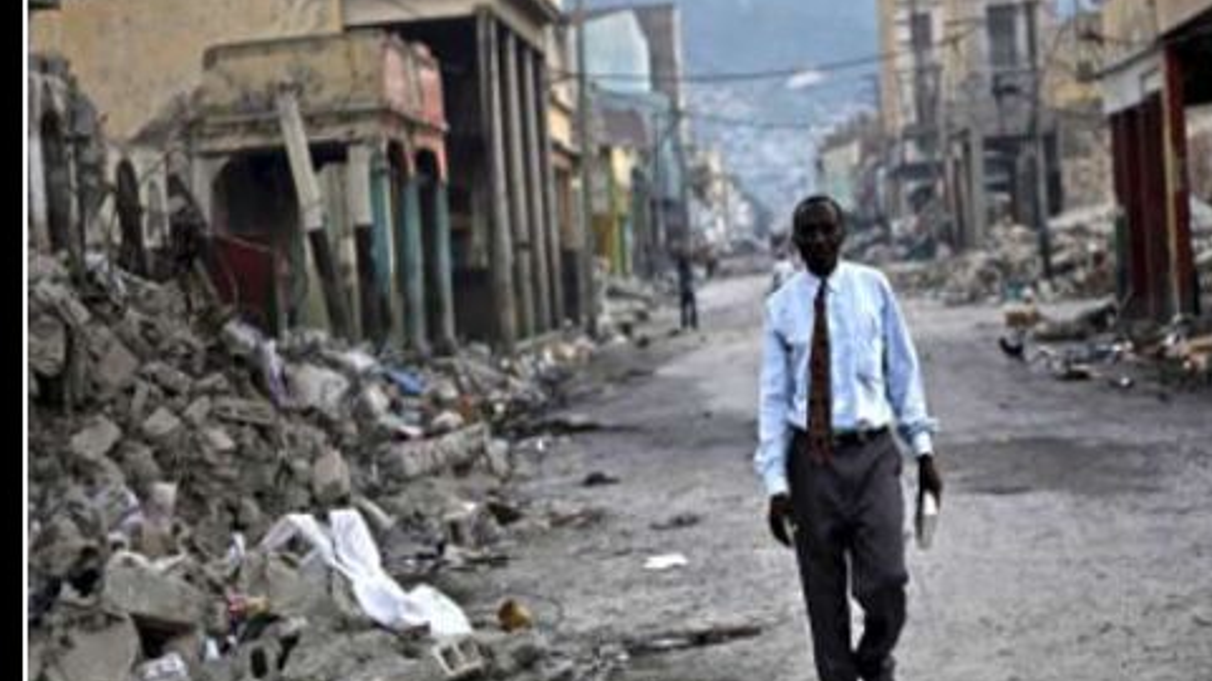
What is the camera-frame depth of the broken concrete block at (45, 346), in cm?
1141.4
